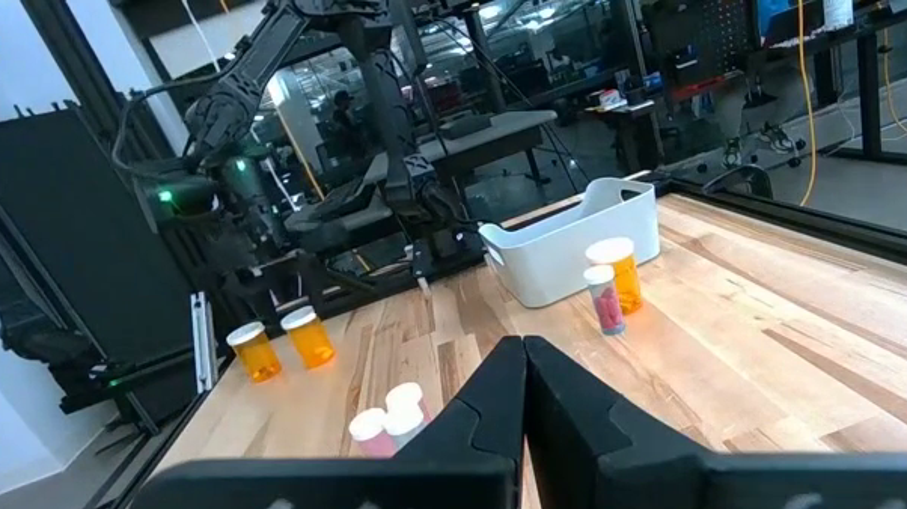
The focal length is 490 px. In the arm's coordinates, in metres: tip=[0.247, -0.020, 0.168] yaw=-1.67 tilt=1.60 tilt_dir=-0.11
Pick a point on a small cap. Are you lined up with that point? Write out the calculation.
Small cap: pixel (613, 249)
Going straight down, the gripper lands: below the picture
Error right in the picture ≈ 0.088 m
Error up in the picture ≈ 0.365 m
Picture right, in the arm's axes = (cos(yaw), sin(yaw)) = (cos(-1.67), sin(-1.67)) = (-0.099, -0.995)
Picture up, in the arm's axes = (-sin(yaw), cos(yaw)) = (0.995, -0.099)
Move = error right · picture right + error up · picture up = 0.088 · (-0.099, -0.995) + 0.365 · (0.995, -0.099) = (0.354, -0.124) m
New position = tip + move = (0.247, -0.020) + (0.354, -0.124) = (0.601, -0.144) m
Distance to move = √(0.354² + (-0.124)²) = 0.375 m
Lined up (within 0.02 m)? 0.375 ≥ 0.02, so no
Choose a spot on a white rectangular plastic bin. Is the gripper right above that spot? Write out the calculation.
White rectangular plastic bin: pixel (537, 253)
Going straight down, the gripper lands: below the picture
Error right in the picture ≈ 0.015 m
Error up in the picture ≈ 0.400 m
Picture right, in the arm's axes = (cos(yaw), sin(yaw)) = (cos(-1.67), sin(-1.67)) = (-0.099, -0.995)
Picture up, in the arm's axes = (-sin(yaw), cos(yaw)) = (0.995, -0.099)
Move = error right · picture right + error up · picture up = 0.015 · (-0.099, -0.995) + 0.400 · (0.995, -0.099) = (0.397, -0.055) m
New position = tip + move = (0.247, -0.020) + (0.397, -0.055) = (0.644, -0.075) m
Distance to move = √(0.397² + (-0.055)²) = 0.401 m
Lined up (within 0.02 m)? 0.401 ≥ 0.02, so no
